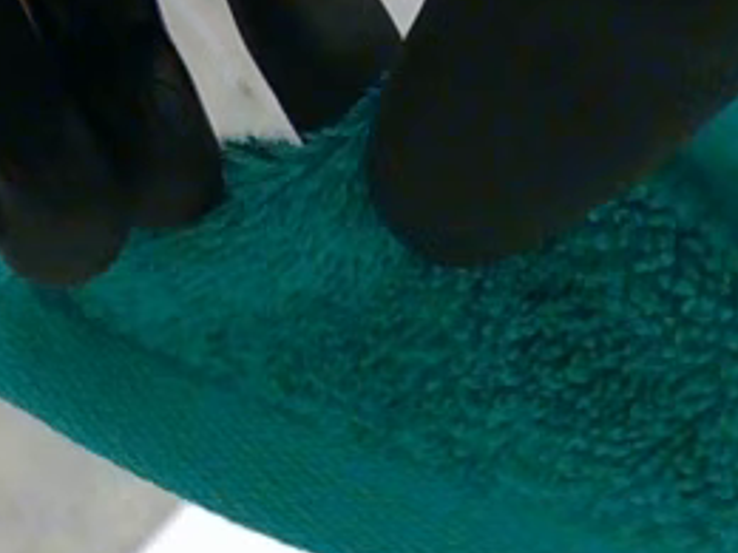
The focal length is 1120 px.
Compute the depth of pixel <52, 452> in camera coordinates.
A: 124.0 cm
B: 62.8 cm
B
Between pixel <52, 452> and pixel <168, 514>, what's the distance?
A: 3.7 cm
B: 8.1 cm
B
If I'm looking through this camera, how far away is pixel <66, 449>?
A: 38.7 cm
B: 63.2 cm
B
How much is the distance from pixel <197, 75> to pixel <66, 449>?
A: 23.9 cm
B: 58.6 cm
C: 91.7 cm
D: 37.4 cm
A
